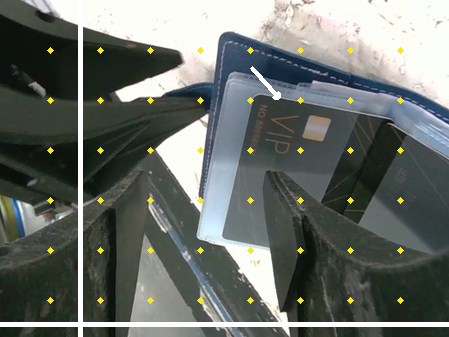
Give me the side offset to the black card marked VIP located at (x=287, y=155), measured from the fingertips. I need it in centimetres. 3.3 centimetres right
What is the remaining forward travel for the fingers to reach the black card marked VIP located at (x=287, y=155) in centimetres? 0.9 centimetres
